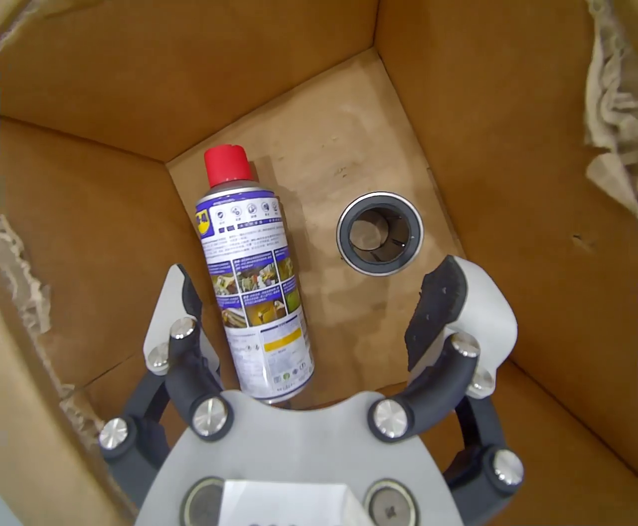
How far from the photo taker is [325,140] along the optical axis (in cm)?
20.9

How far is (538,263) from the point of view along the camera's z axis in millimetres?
117

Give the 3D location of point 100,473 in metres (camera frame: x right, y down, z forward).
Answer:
(-0.093, 0.100, 0.096)

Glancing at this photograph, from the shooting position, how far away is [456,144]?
0.471ft

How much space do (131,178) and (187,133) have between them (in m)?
0.059

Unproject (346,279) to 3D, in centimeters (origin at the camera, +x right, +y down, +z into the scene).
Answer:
(3.4, 2.4, 22.2)

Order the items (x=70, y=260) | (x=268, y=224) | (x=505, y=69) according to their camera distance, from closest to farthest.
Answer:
(x=505, y=69) → (x=70, y=260) → (x=268, y=224)

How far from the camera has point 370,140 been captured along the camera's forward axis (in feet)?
0.667

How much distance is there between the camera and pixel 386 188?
0.207 m

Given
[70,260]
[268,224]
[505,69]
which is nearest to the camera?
[505,69]

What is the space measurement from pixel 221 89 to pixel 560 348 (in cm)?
27.8

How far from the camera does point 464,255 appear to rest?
0.201 meters

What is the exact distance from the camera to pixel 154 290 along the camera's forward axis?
0.165m

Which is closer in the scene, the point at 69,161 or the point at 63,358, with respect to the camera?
the point at 63,358

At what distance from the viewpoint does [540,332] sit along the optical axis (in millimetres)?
137

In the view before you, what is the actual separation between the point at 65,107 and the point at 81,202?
55mm

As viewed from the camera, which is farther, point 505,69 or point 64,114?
point 64,114

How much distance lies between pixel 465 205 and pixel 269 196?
144 millimetres

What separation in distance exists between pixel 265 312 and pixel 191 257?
0.316ft

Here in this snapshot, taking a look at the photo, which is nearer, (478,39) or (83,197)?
(478,39)

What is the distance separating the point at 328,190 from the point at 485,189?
119 mm

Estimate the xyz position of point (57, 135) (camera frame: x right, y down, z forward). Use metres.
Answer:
(-0.156, -0.073, 0.136)

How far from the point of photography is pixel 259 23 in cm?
13.2
